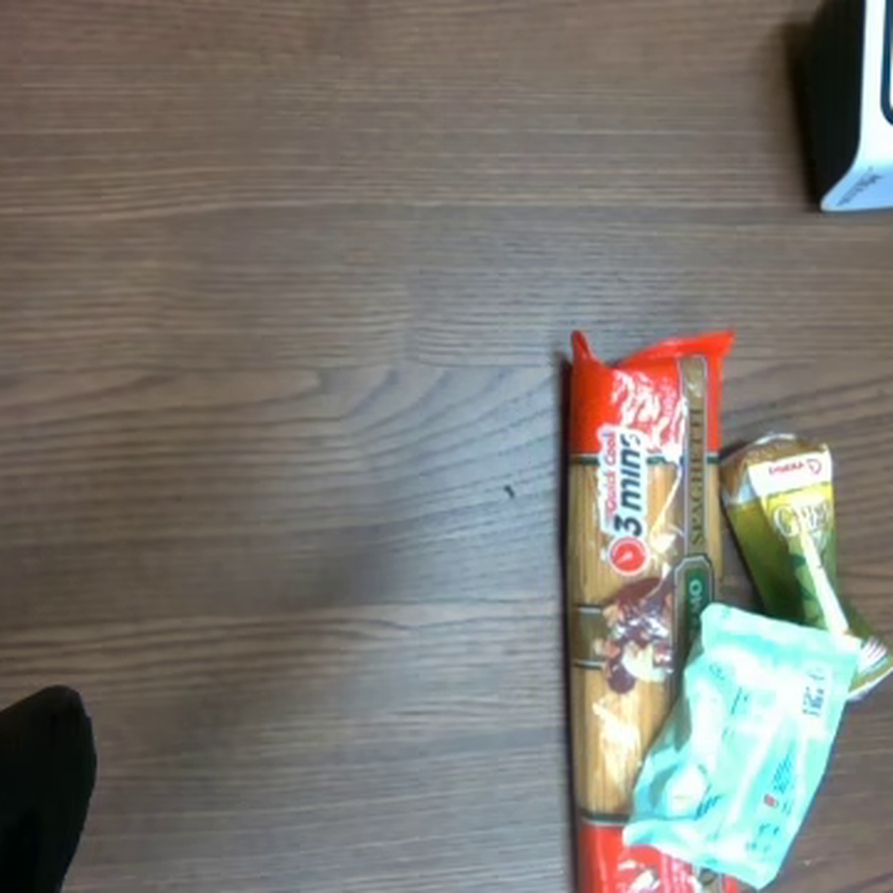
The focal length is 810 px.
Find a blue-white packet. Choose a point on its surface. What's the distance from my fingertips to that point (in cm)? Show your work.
Where the fingertips would meet: at (492, 733), depth ~ 9.5 cm
Blue-white packet: at (737, 757), depth ~ 38.3 cm
Forward = object depth - fingertip depth = 38.3 - 9.5 = 28.8 cm
Right of the fingertips ~ 11.4 cm
Down from the fingertips ~ 11.4 cm
Total distance = sqrt(forward**2 + right**2 + down**2) = sqrt(28.8**2 + 11.4**2 + 11.4**2) = 33.0 cm
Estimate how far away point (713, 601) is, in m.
0.418
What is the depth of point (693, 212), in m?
0.466
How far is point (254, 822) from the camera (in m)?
0.401
